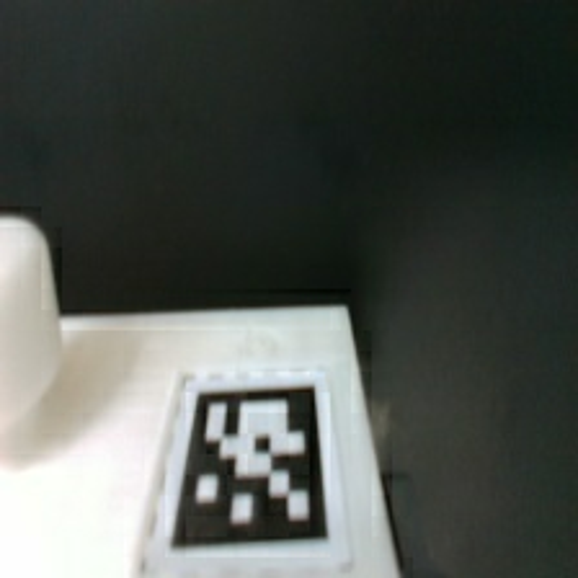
Is point (150, 199) at less than 15 cm from the camera?

yes

Point (370, 184) — depth (centimetres)?

8.9

How far is point (370, 184) to point (63, 225) (centimetres)?

6.9

Quick one: depth of point (396, 347) (centimetres)?

9.8

Range to point (344, 73) (centimetres)?

8.4

What is the depth value of point (181, 176) (centimetres)?

8.9

